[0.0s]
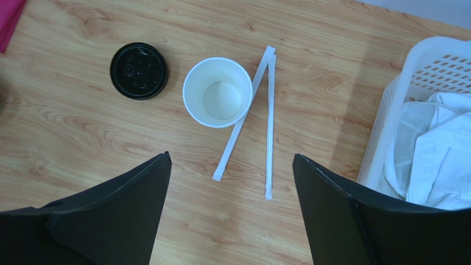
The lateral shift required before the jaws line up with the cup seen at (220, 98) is 2cm left.
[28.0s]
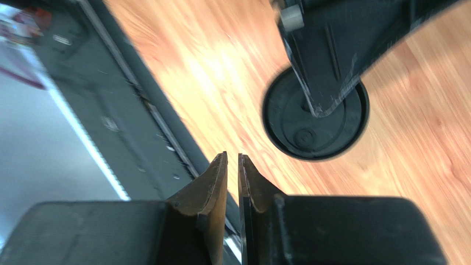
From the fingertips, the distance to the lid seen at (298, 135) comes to 8cm.
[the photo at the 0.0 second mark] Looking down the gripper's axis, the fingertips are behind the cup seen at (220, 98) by 21cm.
